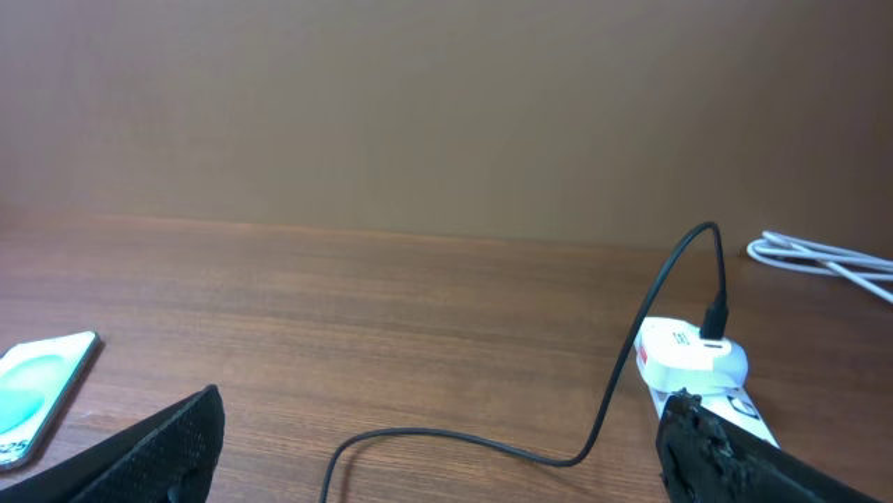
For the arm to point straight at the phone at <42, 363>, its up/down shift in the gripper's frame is 0.171 m down.
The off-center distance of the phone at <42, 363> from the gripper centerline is 0.335 m to the left.
